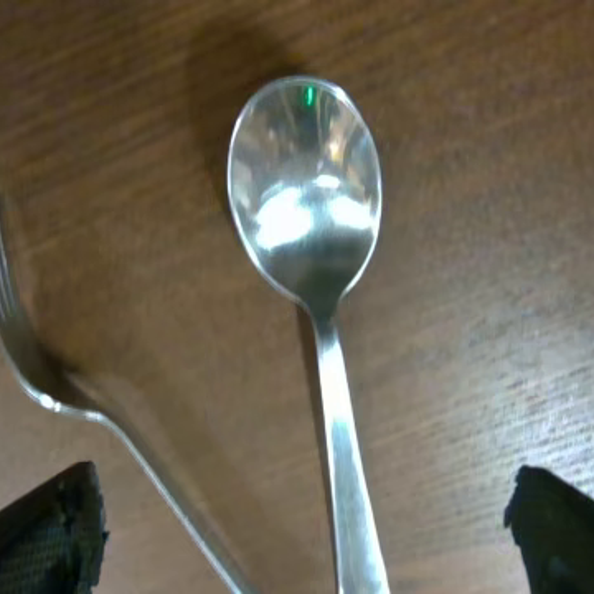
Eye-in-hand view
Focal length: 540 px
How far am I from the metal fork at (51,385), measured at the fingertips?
About 11.3 cm
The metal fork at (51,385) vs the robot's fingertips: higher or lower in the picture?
Higher
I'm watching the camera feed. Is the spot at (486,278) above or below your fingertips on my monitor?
Above
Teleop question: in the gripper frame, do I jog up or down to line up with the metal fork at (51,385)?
Down
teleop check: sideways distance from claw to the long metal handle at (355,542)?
Right: 1.8 cm
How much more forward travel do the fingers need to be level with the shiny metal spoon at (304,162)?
About 7.5 cm
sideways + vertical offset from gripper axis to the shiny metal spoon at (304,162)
Left: 0.1 cm / up: 4.3 cm
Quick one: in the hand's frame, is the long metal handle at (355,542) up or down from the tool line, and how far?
Down: 9.2 cm
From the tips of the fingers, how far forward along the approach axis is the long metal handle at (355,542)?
About 6.9 cm
